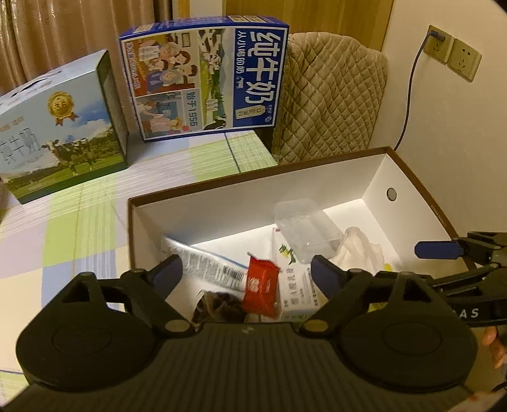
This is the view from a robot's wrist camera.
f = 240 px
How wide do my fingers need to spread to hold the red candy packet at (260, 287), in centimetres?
3.4 cm.
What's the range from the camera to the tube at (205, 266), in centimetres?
26.8 cm.
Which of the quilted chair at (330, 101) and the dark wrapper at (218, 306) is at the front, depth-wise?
The dark wrapper.
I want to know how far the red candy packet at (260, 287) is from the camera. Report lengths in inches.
8.9 in.
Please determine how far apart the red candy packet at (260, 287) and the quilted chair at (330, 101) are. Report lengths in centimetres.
50.6 cm.
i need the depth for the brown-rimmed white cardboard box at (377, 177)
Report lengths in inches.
12.8 in.
